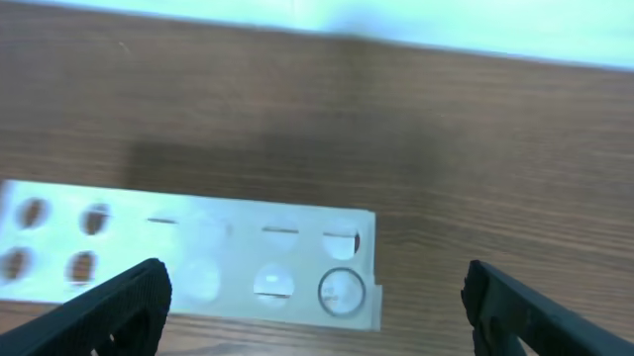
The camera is 234 millimeters above the table.
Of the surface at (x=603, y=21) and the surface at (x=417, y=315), the surface at (x=603, y=21) is higher.
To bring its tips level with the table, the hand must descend 130 millimeters.
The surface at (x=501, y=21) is 23 millimeters above the table.
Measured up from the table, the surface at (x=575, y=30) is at 21 millimeters.
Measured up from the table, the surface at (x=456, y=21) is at 17 millimeters.
